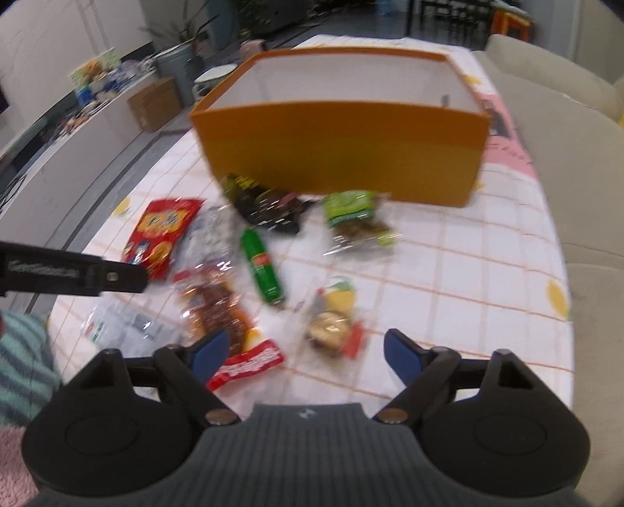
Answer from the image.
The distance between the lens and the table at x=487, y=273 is 23.7 centimetres.
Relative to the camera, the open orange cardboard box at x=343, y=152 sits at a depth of 25.9 centimetres.
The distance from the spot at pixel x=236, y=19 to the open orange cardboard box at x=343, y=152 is 308.5 centimetres.
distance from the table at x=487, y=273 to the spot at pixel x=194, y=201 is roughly 31.4 centimetres
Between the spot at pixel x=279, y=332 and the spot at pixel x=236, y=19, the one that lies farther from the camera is the spot at pixel x=236, y=19.
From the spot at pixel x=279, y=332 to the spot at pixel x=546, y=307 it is 25.0 centimetres.
